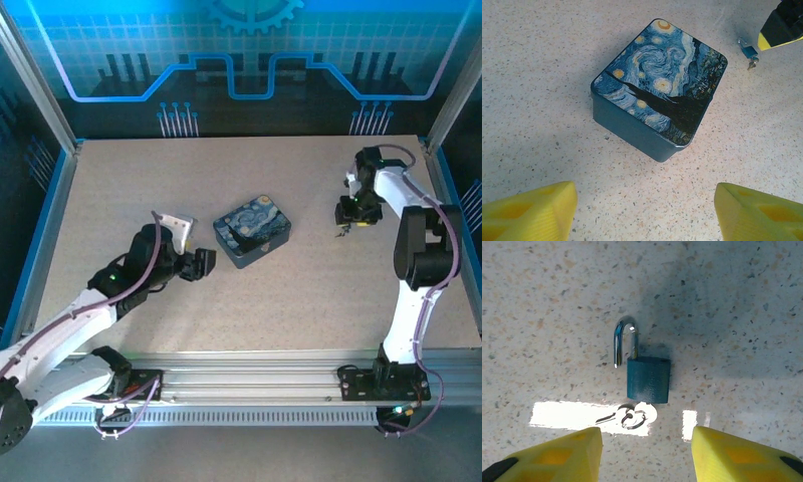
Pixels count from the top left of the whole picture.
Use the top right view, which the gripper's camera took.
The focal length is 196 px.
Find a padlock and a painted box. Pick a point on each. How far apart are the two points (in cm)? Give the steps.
Padlock: pixel (749, 50), depth ~ 42.0 cm
Painted box: pixel (660, 92), depth ~ 23.2 cm
Offset in the image plane ~ 24.1 cm
Depth offset = 42.0 - 23.2 = 18.8 cm
Total distance = sqrt(offset in the image plane**2 + depth offset**2) = sqrt(24.1**2 + 18.8**2) = 30.6 cm
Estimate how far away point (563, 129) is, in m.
0.264
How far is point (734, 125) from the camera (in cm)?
33.0
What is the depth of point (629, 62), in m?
0.242
